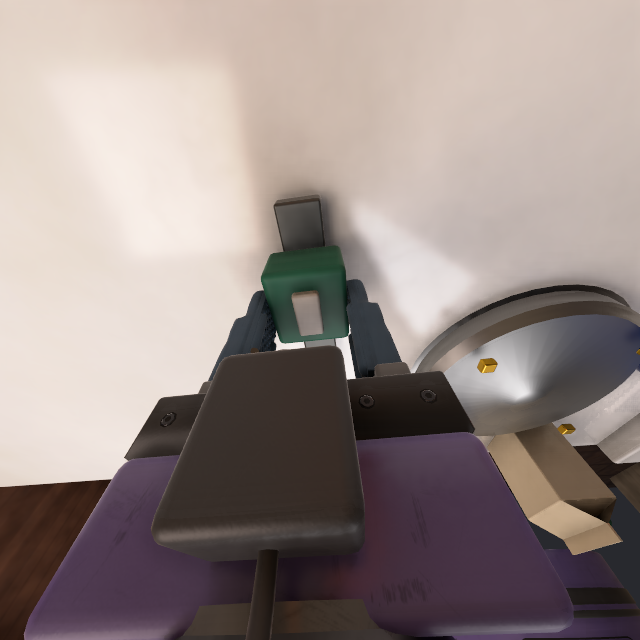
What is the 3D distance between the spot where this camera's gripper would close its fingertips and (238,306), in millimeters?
80

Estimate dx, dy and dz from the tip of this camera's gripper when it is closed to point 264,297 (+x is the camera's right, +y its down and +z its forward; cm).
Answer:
(-2.8, -0.2, -1.5)

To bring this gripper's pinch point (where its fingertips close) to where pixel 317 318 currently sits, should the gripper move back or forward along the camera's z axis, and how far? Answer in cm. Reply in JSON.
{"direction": "back", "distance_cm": 1.8}

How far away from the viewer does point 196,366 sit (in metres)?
0.250

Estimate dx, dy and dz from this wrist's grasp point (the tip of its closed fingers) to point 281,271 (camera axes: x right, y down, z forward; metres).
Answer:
(-0.015, -0.016, -0.027)

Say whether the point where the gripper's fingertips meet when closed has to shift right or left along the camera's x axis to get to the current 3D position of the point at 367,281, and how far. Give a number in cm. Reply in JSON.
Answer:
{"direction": "right", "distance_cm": 4.7}

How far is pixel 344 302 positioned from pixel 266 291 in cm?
4.7

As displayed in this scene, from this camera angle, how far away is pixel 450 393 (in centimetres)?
6.6

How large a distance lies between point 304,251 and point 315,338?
59 mm

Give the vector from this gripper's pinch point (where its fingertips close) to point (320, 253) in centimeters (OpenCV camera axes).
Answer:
(0.7, -3.0, -1.3)

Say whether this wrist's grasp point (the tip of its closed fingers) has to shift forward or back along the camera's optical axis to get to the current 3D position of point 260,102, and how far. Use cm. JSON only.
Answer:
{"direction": "back", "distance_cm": 3.4}

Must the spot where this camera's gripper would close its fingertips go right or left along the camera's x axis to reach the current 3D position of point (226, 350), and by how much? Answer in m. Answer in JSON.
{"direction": "left", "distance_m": 0.037}

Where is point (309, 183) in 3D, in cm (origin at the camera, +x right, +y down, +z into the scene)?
(-0.7, -8.8, 14.7)

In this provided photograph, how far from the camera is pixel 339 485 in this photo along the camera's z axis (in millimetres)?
33

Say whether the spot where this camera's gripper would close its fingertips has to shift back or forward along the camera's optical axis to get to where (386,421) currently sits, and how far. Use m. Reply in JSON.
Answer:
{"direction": "back", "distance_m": 0.096}

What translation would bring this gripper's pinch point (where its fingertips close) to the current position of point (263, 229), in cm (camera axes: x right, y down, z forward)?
(-3.4, -5.3, 0.6)

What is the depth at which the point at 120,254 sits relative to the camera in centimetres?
17.3

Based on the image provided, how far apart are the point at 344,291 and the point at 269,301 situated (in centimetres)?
4.6

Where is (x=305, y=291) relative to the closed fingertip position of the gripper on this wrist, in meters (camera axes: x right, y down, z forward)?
(-0.001, -0.004, -0.025)

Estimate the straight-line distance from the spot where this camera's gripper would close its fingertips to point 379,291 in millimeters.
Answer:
72
